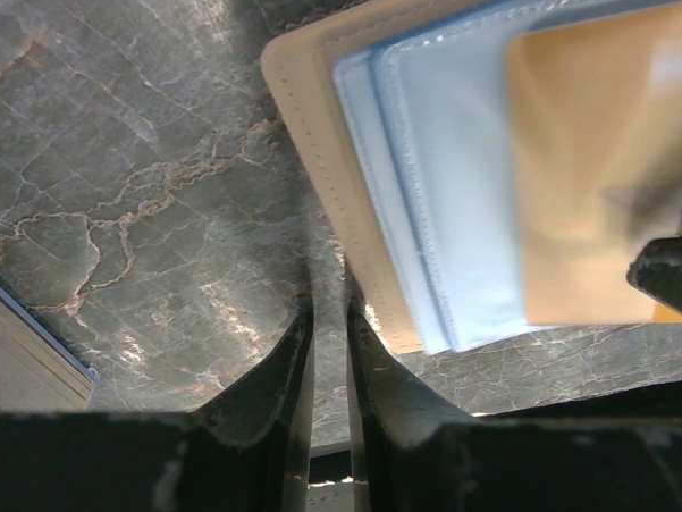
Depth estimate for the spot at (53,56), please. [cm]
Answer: roughly 9.3 cm
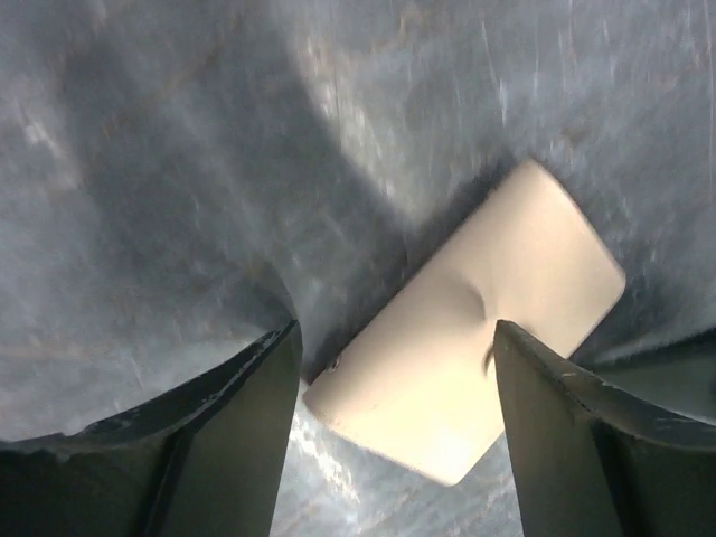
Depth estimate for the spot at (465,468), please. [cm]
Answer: roughly 17.6 cm
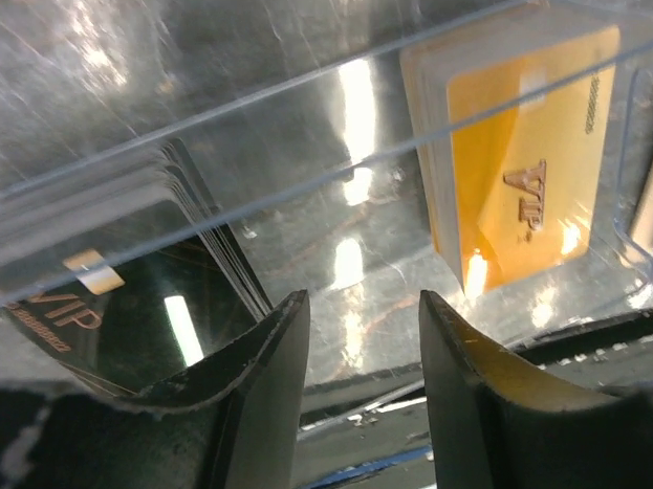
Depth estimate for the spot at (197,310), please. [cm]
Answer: roughly 13.8 cm
